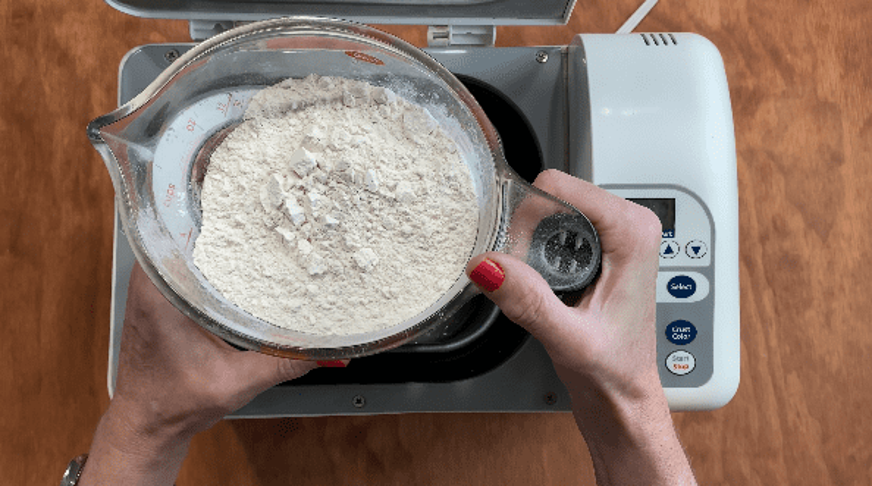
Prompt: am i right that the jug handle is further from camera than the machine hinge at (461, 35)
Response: No.

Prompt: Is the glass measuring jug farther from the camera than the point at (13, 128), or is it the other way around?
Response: point at (13, 128)

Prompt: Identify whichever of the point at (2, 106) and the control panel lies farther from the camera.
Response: point at (2, 106)

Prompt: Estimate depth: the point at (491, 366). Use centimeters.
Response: 56.3

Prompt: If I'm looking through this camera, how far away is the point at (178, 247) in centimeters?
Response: 46.6

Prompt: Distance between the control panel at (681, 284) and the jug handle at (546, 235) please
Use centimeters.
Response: 12.3

